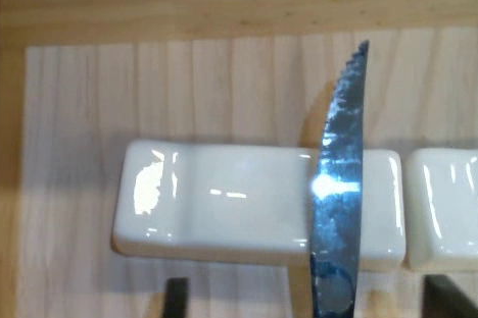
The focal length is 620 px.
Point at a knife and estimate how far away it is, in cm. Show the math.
Location: (336, 246)
Edge pixels: (311, 217), (360, 219)
Size in pixels = √((360 − 311)² + (219 − 217)²) = 49 px
Real size ≈ 1.7 cm
Depth = focal length × real size / size in pixels = 620 × 1.7 / 49 = 21.5 cm
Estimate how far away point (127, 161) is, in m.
0.23
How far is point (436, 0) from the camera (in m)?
0.24
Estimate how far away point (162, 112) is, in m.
0.26
